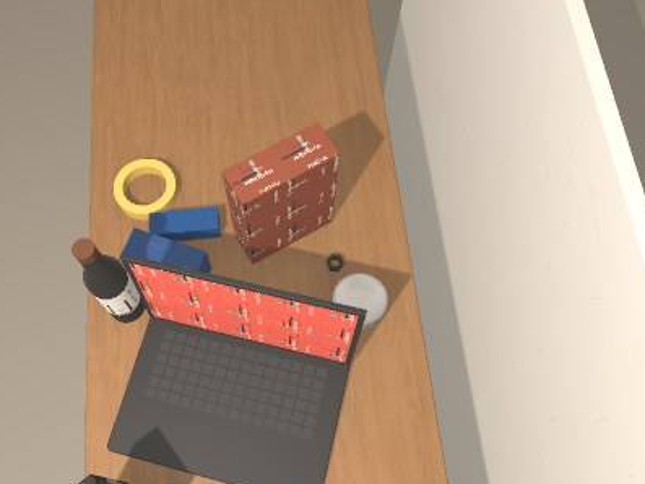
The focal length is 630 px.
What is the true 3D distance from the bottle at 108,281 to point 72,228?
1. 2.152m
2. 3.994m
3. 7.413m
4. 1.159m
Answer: 4
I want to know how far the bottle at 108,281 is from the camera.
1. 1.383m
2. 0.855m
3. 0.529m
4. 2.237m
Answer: 2
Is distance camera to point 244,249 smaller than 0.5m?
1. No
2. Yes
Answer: 1
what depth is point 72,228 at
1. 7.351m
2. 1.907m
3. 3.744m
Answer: 2
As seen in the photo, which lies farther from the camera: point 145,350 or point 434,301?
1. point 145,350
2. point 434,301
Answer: 2
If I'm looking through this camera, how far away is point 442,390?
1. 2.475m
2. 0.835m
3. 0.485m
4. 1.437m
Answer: 4
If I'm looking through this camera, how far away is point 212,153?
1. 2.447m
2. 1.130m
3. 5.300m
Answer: 2
